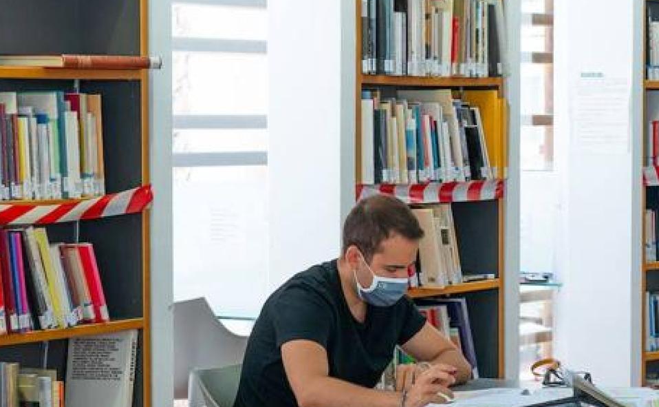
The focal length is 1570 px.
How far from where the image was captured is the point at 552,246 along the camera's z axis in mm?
7701

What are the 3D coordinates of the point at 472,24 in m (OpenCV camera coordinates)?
(0.56, -0.70, 6.14)

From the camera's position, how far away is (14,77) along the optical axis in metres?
4.63

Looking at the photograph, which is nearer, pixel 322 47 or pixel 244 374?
pixel 244 374

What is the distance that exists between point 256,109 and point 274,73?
0.73 metres

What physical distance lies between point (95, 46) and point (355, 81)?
3.37ft

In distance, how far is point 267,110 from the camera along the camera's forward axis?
6.24 meters

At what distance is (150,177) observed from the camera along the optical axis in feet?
16.4

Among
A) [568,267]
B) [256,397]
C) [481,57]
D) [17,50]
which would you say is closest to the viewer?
[256,397]

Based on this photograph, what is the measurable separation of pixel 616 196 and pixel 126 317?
9.60 feet

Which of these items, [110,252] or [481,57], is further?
[481,57]

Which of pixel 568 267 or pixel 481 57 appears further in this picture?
pixel 568 267

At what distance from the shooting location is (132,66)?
4825mm

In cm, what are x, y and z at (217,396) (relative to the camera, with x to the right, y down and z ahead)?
(-30, 52, 421)

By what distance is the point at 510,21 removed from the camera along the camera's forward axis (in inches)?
249

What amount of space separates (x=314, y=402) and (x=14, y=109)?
1.39 meters

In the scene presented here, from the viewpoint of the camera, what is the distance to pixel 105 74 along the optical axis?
4.86 m

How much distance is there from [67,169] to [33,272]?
0.33 m

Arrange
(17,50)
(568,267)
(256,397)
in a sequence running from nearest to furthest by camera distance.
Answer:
(256,397)
(17,50)
(568,267)

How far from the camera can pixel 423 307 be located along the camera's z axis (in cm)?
611

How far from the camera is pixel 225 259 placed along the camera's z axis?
649cm

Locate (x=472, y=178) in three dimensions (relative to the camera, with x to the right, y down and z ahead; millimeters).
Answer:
(564, -100, 6181)

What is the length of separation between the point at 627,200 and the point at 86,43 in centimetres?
299
